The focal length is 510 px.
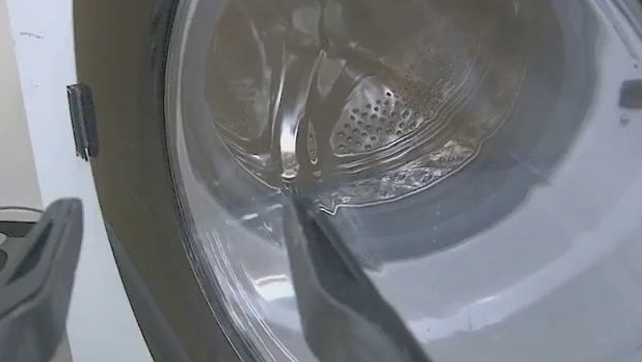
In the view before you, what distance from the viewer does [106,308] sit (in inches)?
19.45

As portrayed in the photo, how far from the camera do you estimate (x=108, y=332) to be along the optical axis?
0.508m

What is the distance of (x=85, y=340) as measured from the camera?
20.14 inches

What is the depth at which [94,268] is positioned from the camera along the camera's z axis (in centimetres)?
47.2

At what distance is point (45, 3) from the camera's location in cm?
36.3

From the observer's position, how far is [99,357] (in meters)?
0.523

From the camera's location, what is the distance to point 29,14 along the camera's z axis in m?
0.365
